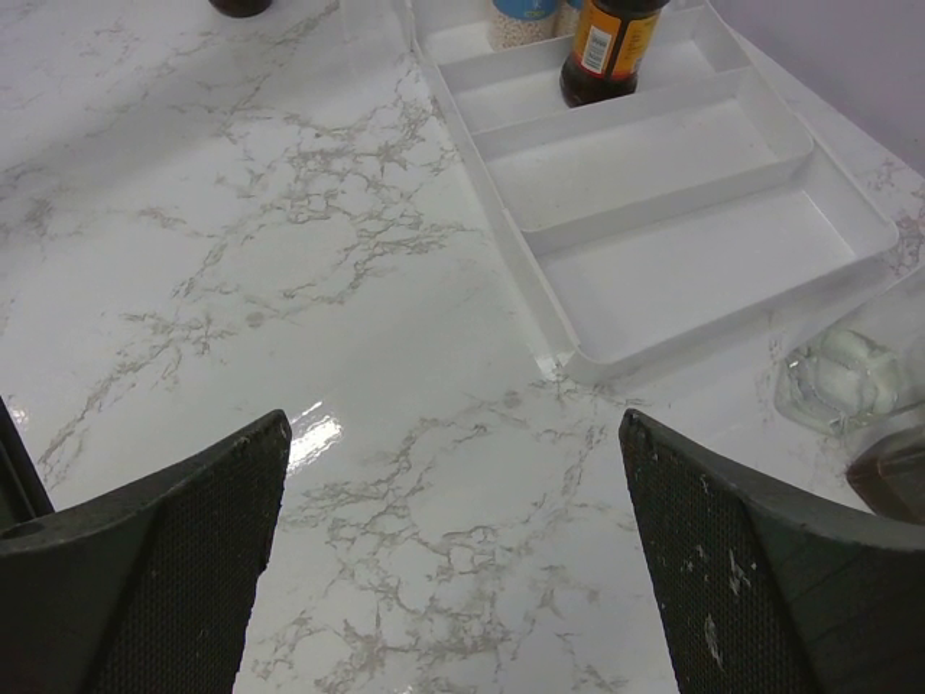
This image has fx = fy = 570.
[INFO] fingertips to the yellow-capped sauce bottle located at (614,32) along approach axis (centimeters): 36.8
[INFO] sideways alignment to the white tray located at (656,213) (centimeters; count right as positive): 15.9
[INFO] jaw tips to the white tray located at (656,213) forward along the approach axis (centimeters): 28.6
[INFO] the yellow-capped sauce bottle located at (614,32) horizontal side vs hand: right
